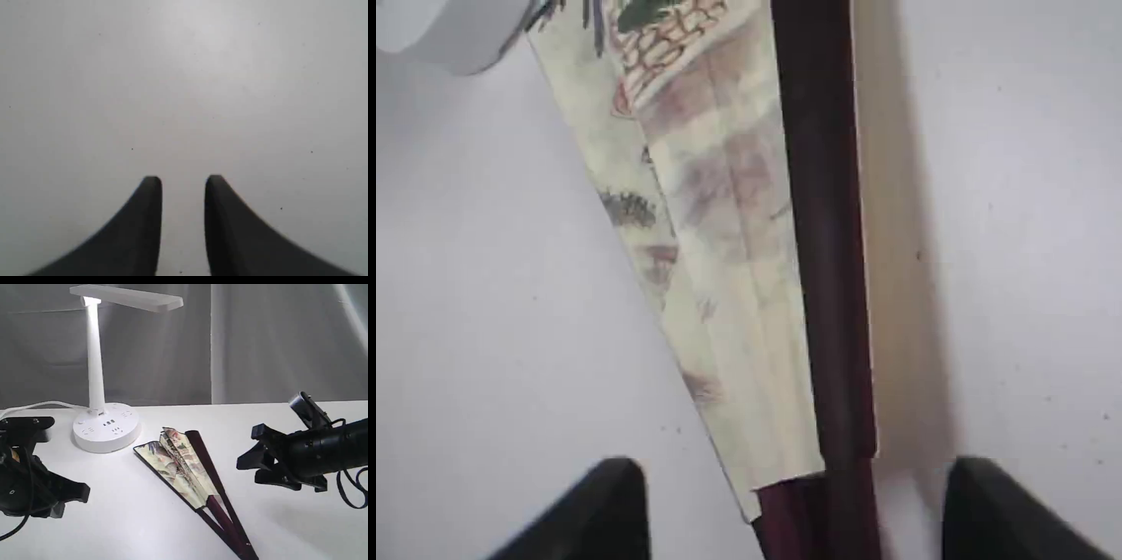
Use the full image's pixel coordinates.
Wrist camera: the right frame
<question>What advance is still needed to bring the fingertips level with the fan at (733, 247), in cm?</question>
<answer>10.4 centimetres</answer>
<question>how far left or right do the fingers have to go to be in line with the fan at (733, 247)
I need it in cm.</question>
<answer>left by 1.3 centimetres</answer>
